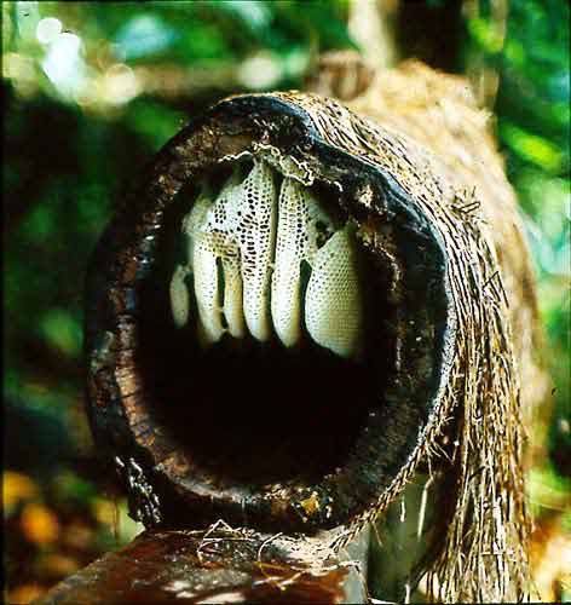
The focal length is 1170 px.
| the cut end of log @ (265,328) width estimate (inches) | 12 |
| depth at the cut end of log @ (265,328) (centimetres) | 100 |
